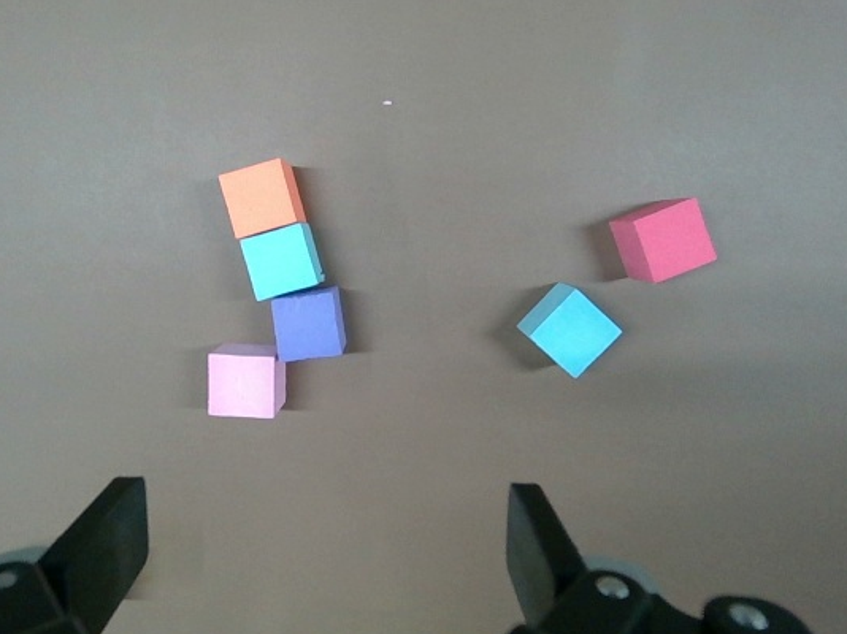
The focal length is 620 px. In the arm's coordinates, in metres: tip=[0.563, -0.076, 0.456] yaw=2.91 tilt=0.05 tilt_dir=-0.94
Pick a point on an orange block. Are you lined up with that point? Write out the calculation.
Orange block: at (260, 192)
Going straight down, the gripper lands at: (375, 319)
Gap right in the image ≈ -0.100 m
Gap up in the image ≈ 0.124 m
Image right, in the arm's axes = (cos(yaw), sin(yaw)) = (cos(2.91), sin(2.91)) = (-0.973, 0.230)
Image up, in the arm's axes = (-sin(yaw), cos(yaw)) = (-0.230, -0.973)
Move = gap right × image right + gap up × image up = -0.100 × (-0.973, 0.230) + 0.124 × (-0.230, -0.973) = (0.069, -0.144) m
New position = tip + move = (0.563, -0.076) + (0.069, -0.144) = (0.632, -0.220) m
Length of the move = √(0.069² + (-0.144)²) = 0.160 m
Lined up (within 0.02 m)? 0.160 ≥ 0.02, so no
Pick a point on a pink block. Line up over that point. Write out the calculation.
Pink block: at (246, 371)
Going straight down, the gripper lands at: (375, 319)
Gap right in the image ≈ -0.121 m
Gap up in the image ≈ -0.042 m
Image right, in the arm's axes = (cos(yaw), sin(yaw)) = (cos(2.91), sin(2.91)) = (-0.973, 0.230)
Image up, in the arm's axes = (-sin(yaw), cos(yaw)) = (-0.230, -0.973)
Move = gap right × image right + gap up × image up = -0.121 × (-0.973, 0.230) + (-0.042) × (-0.230, -0.973) = (0.127, 0.013) m
New position = tip + move = (0.563, -0.076) + (0.127, 0.013) = (0.690, -0.063) m
Length of the move = √(0.127² + 0.013²) = 0.128 m
Lined up to begin with (within 0.02 m)? 0.128 ≥ 0.02, so no
